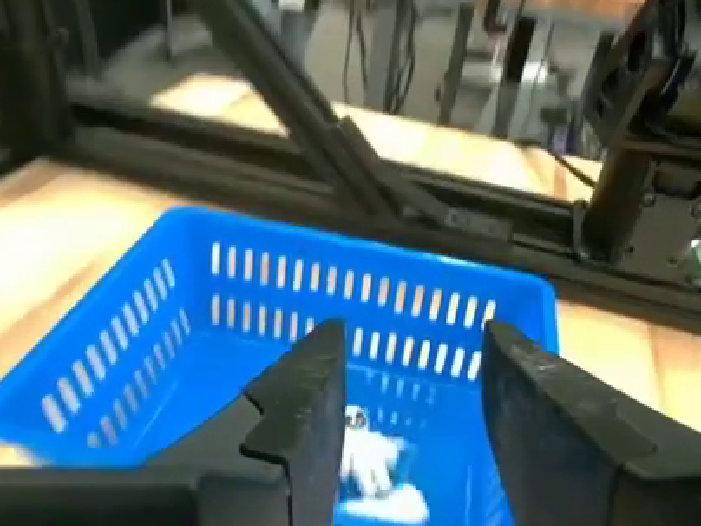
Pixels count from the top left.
Can you tell if the tray wall at pixel (347,282) is more than 10 cm away from the camera? Answer: Yes.
Does the surface at (177,134) lie farther from the camera than the surface at (122,35)? Answer: No.
Guess how far the surface at (301,236) is from the lens. A rough figure will do. Answer: About 22 cm.
Can you tell how far the surface at (52,387) is from the camera? A rough figure will do. Answer: About 16 cm.
